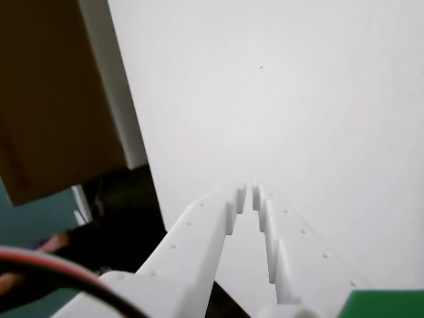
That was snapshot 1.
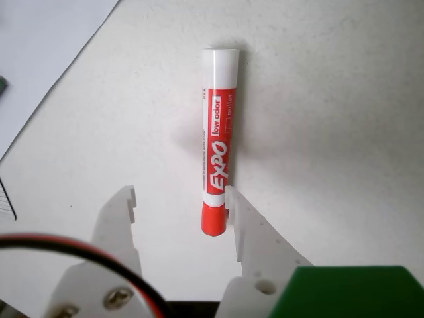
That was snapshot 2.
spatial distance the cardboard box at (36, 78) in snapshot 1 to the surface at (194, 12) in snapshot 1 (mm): 588
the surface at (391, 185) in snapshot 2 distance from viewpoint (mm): 134
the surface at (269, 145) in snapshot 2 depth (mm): 134
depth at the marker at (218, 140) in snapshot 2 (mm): 119
